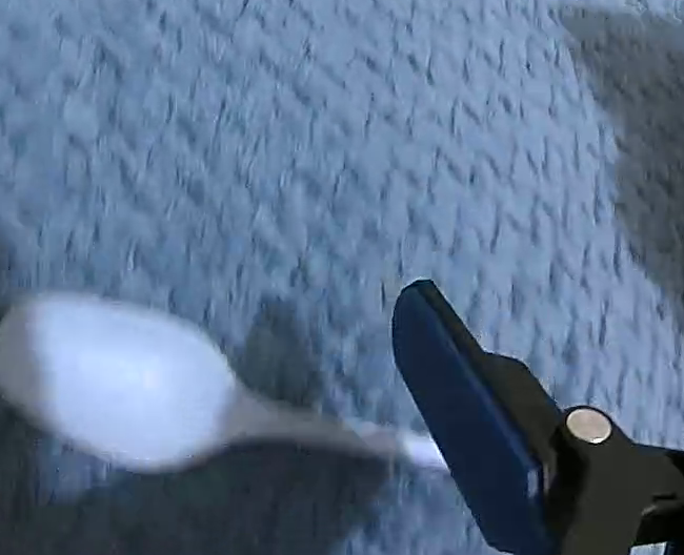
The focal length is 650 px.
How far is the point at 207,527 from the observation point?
0.447ft

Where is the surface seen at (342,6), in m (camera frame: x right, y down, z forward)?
(0.003, -0.086, 0.197)

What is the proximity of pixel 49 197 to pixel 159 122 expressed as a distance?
1.42 inches

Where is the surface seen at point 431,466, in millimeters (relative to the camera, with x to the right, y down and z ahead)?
(24, 47, 158)

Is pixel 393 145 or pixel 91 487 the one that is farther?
pixel 393 145

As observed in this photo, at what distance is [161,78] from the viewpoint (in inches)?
6.56

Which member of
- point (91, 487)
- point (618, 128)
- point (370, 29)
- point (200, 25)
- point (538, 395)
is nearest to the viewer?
point (538, 395)

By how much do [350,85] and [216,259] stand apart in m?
0.069

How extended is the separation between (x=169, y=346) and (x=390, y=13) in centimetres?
13.2

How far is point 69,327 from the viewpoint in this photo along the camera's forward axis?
129 mm

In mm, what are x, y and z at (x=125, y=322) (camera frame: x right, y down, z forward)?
(-46, 10, 135)

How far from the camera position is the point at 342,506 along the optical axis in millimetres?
148

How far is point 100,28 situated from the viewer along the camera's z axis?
0.542ft

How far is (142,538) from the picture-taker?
131 mm

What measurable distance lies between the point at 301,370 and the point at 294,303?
1.7 centimetres

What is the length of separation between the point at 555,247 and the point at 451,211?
0.037 m

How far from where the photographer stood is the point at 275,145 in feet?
0.564

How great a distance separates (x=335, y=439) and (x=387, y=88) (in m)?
0.103

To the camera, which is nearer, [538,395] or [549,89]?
[538,395]

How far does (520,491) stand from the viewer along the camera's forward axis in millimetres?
84

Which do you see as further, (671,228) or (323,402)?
(671,228)

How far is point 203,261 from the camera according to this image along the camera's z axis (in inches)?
6.08

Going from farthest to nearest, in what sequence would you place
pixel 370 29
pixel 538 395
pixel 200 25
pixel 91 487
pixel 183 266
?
pixel 370 29 > pixel 200 25 > pixel 183 266 > pixel 91 487 > pixel 538 395
